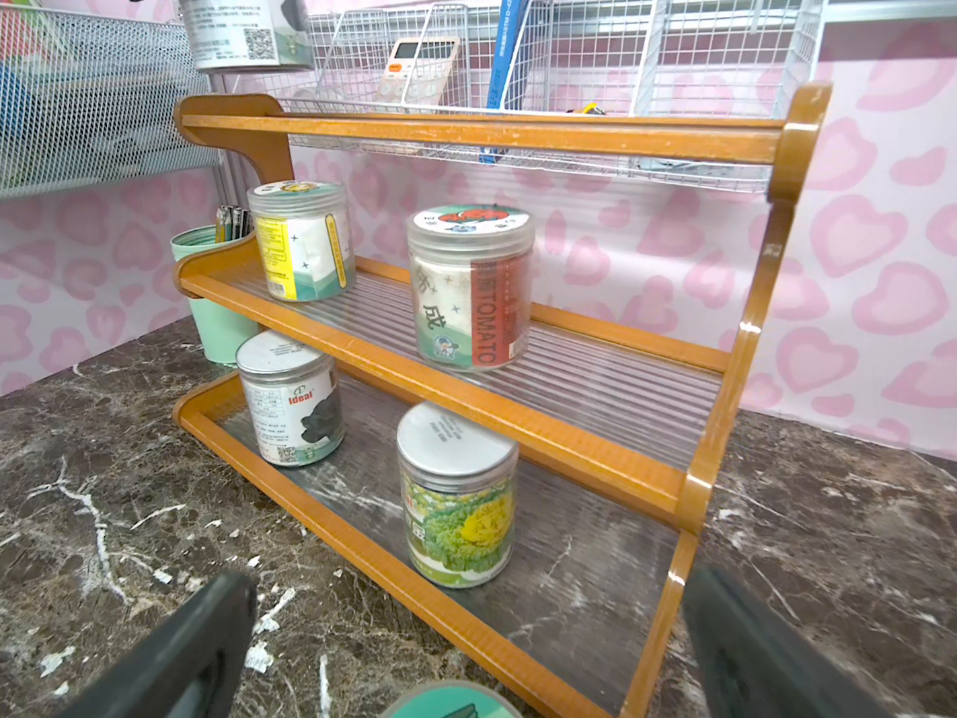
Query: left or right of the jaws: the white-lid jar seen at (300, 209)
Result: Left
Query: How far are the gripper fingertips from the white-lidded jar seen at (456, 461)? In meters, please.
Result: Around 0.194 meters
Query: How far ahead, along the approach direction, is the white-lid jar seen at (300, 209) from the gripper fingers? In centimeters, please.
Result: Around 31.9 centimeters
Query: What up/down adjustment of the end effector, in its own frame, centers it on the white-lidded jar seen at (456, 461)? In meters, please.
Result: 0.106 meters down
